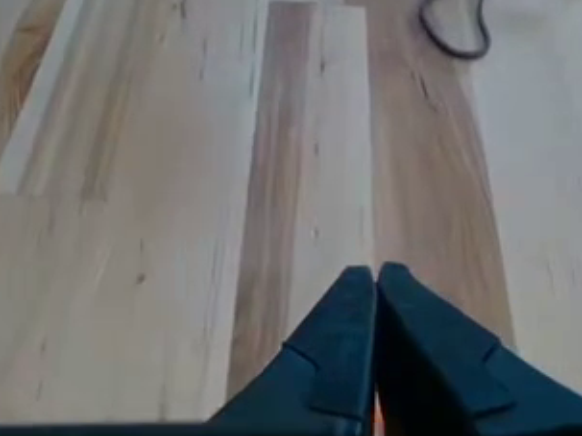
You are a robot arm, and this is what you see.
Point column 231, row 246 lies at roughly 209 mm from the camera.
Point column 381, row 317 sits 84 mm from the camera.
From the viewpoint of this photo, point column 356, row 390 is 64 mm away.
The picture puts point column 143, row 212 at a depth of 214 mm.
